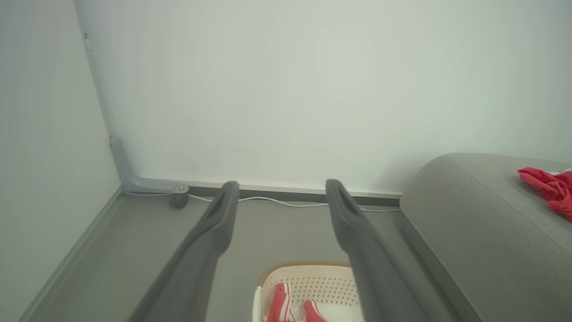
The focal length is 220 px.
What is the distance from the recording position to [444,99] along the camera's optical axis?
682 millimetres

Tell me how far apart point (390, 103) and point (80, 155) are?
87.6 cm

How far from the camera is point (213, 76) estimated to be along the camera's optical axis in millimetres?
597

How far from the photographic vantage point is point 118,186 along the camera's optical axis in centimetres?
69.3

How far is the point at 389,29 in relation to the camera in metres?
0.560

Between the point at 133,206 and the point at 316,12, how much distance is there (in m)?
0.825

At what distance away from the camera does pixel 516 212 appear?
0.432 m

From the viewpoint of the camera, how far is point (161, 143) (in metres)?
0.701

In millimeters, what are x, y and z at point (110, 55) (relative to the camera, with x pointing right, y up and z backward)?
(-456, 298, -540)

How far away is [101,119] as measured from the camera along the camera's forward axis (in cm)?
58.8

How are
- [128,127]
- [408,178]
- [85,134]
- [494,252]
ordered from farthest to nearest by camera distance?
[408,178] → [128,127] → [85,134] → [494,252]

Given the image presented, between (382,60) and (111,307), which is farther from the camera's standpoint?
(382,60)

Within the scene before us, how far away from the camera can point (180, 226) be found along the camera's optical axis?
27.59 inches

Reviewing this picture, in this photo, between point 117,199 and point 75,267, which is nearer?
point 75,267

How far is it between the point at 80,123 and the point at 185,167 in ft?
1.016

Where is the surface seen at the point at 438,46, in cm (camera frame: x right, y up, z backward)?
(42.5, 34.7, -58.9)

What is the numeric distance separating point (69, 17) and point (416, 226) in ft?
3.426

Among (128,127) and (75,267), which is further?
(128,127)

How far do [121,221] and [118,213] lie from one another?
3.8cm

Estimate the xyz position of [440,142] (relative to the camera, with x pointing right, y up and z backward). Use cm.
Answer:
(56.1, 10.1, -77.9)

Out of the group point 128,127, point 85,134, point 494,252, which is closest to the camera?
point 494,252

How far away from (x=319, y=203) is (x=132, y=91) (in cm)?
73.2

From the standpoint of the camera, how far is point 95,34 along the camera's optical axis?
0.507 meters
